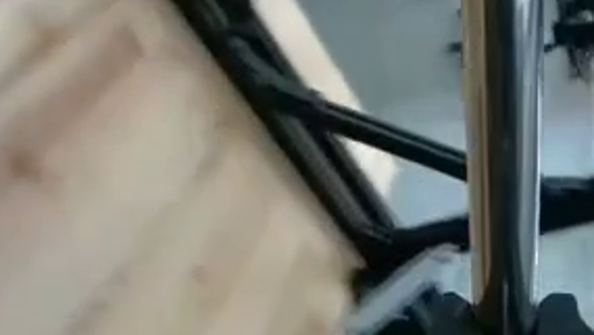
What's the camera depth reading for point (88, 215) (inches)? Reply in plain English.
It's 20 inches away.
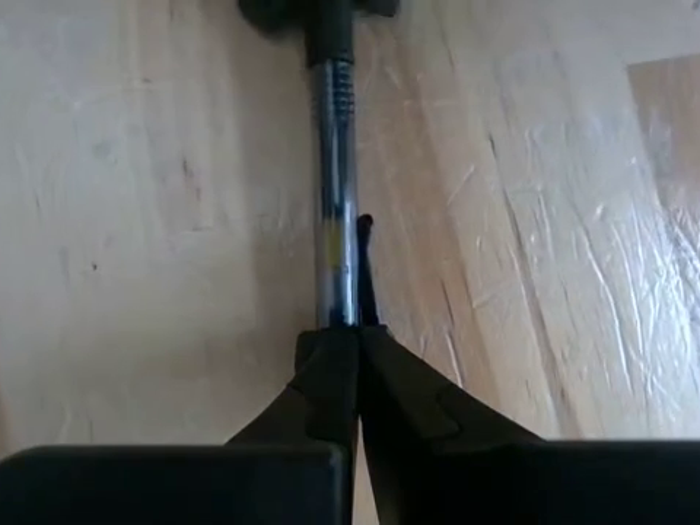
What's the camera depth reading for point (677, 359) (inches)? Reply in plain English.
It's 4 inches away.
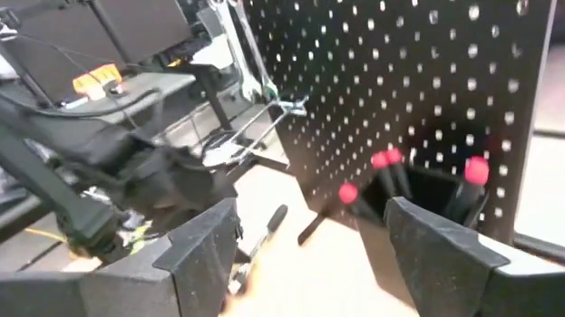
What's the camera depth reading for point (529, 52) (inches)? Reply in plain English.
It's 7 inches away.
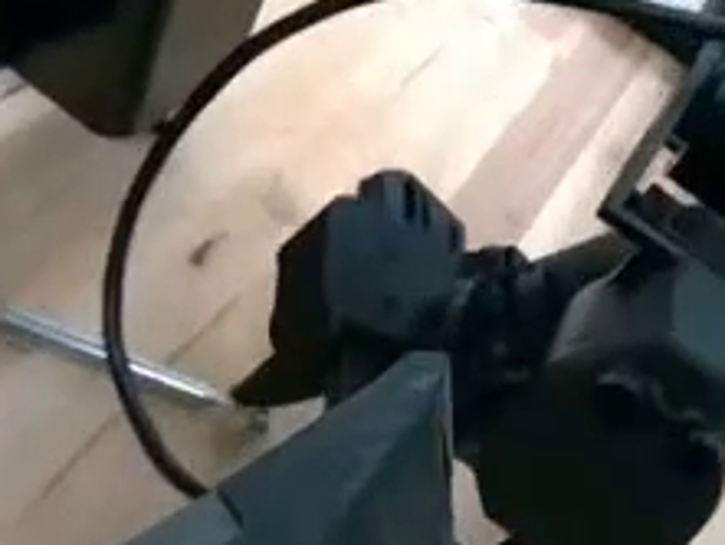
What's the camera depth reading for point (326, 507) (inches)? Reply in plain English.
It's 3 inches away.
